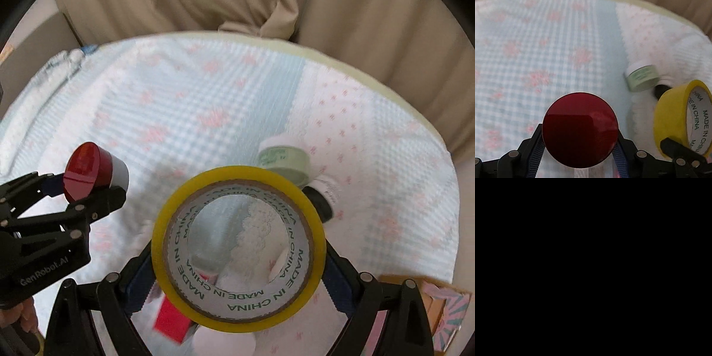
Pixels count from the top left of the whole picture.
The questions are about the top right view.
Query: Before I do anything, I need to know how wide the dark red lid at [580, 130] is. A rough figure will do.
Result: That'd be about 2 in.
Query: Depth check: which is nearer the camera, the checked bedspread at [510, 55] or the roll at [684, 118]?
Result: That's the roll.
